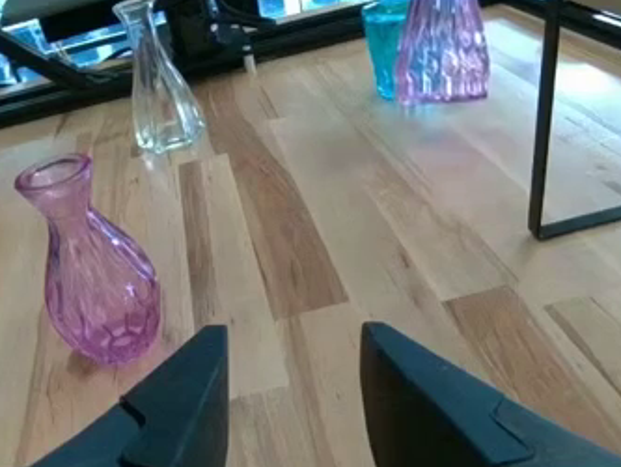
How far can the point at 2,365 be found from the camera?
13.18 inches

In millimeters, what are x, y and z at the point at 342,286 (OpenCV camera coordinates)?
(17, 31, 354)

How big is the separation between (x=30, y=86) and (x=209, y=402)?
759mm

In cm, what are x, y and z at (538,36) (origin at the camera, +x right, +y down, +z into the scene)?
(22.5, -19.7, 64.0)

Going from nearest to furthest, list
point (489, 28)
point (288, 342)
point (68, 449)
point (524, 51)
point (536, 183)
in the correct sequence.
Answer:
1. point (68, 449)
2. point (288, 342)
3. point (536, 183)
4. point (524, 51)
5. point (489, 28)

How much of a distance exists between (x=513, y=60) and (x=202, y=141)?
30.3cm

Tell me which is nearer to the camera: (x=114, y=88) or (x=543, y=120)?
(x=543, y=120)

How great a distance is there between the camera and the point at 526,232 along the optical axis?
1.223 feet

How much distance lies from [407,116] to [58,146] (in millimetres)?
352

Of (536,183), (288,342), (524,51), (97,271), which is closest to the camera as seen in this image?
(97,271)

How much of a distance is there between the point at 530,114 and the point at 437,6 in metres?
0.112

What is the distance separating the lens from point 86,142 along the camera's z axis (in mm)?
600

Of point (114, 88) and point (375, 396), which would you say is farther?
point (114, 88)

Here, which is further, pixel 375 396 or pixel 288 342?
pixel 288 342

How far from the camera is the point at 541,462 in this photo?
62 millimetres

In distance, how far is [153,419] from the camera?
0.067 m

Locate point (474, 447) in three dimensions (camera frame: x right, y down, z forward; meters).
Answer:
(0.017, 0.023, 0.066)

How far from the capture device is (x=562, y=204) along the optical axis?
0.392m

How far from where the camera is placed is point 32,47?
0.652 metres

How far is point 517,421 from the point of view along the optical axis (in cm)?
7.2

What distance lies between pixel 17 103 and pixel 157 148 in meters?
0.262

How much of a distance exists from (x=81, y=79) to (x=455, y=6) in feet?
1.415

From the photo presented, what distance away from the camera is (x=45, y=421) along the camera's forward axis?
0.967ft
